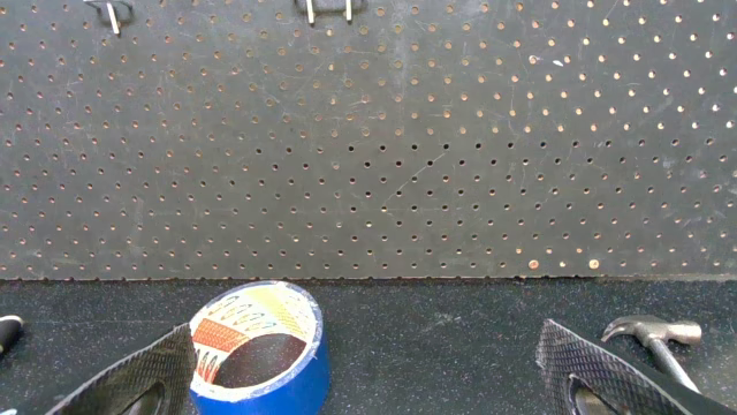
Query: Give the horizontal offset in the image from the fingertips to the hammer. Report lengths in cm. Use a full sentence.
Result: Taken left-right from the claw, the hammer is located 19.6 centimeters to the right.
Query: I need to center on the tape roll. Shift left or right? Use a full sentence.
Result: Relative to the gripper, the tape roll is on the left.
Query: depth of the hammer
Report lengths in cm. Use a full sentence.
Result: The z-distance from the camera to the hammer is 26.2 centimeters.
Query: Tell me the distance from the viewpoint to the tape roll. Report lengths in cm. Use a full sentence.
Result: Seen from the camera, the tape roll lies at a depth of 26.5 centimeters.
